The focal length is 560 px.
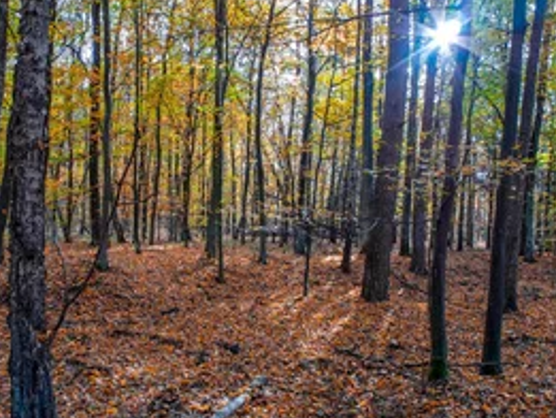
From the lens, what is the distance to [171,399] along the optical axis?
6.76 metres

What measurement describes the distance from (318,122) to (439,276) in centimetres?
2070

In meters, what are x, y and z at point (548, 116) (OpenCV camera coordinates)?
(10.48, -3.64, 23.18)

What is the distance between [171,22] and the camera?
17.7m

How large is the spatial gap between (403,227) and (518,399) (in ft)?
38.2

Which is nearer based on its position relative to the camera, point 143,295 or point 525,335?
point 525,335

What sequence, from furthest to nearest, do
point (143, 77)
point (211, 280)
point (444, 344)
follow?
point (143, 77) > point (211, 280) > point (444, 344)

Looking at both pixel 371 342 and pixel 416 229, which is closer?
pixel 371 342

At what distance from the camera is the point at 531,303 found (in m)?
12.7

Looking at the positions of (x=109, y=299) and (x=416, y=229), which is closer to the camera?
(x=109, y=299)

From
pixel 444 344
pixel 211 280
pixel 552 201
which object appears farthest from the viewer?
pixel 552 201

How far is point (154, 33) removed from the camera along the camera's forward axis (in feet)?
62.1

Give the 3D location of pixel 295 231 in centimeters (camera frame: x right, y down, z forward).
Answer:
(47, 76, 1894)

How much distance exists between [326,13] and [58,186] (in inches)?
324

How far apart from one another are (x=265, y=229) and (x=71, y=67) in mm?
6500

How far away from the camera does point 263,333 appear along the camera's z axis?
32.9 ft

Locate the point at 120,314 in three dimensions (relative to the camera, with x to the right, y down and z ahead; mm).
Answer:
(-3164, 2089, 10739)

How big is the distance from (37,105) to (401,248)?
15.4 meters

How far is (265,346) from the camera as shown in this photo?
367 inches

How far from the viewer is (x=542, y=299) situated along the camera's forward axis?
13.2 m

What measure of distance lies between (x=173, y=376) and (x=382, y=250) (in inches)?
227

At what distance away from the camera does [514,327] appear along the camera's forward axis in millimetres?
10532

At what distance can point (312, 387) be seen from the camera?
7.64 meters
